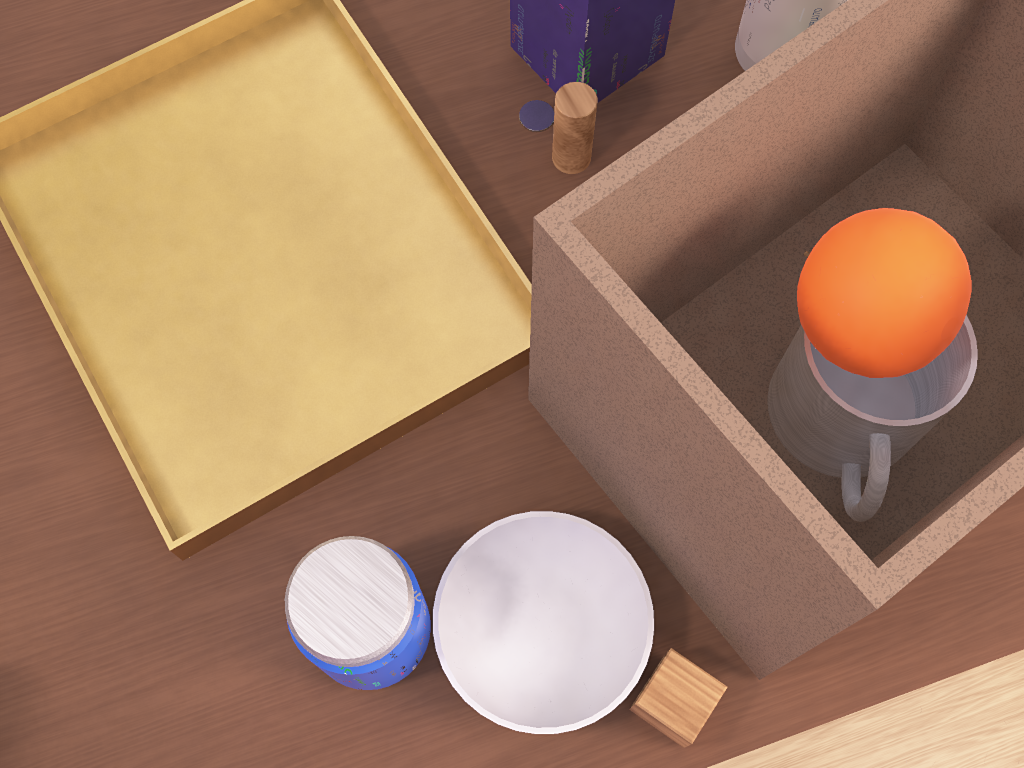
What distance separates pixel 709,255 from the camera? Answer in a sentence. The range from the camera to pixel 709,255 is 65.5 cm.
How far is pixel 449,213 from me, looking through this camera? Answer in a sentence. Relative to the camera, pixel 449,213 sits at a depth of 72.7 cm.
Pixel 265,452 vs the jar seen at 358,612: is the first one nearer the camera? Reply YES or NO. NO
How far into the scene is the block seen at 678,698, counting from the camera? Answer in a sentence. The estimated depth of the block seen at 678,698 from the camera is 59.7 cm.
